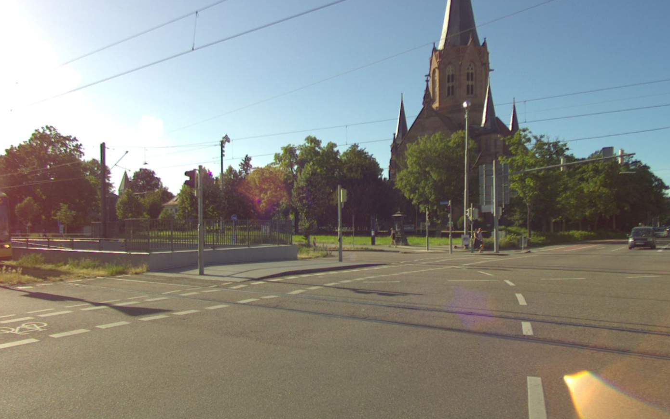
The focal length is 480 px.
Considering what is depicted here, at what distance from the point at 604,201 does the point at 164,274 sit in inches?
2957

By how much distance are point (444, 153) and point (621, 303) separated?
59610mm

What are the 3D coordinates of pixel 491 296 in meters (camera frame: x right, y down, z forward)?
(3.13, 1.70, 9.86)

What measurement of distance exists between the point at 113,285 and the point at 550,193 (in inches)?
2272

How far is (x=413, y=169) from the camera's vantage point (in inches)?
2723

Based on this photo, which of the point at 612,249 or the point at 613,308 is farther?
the point at 612,249

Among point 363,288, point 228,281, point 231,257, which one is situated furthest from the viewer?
point 231,257

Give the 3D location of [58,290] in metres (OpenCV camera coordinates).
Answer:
(-6.95, 1.97, 11.63)

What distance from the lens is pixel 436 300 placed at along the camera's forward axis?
31.4 feet

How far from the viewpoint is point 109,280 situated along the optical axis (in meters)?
13.7

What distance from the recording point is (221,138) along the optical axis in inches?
2261

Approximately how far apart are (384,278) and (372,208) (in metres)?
64.9

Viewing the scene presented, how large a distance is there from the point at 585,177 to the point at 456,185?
29108mm

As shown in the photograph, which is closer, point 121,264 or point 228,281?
point 228,281

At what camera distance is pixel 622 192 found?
77.8 m

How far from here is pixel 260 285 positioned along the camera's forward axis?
12.1 m

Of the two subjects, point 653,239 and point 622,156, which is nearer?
point 622,156

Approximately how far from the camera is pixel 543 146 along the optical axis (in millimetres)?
52348

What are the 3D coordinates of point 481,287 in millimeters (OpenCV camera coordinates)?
(3355, 1757, 11274)

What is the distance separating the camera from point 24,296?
34.5ft

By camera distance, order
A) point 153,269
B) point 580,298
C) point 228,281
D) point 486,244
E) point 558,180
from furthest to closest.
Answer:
point 558,180 → point 486,244 → point 153,269 → point 228,281 → point 580,298

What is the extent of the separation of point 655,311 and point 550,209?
5652cm

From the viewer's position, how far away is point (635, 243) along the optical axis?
3921 cm
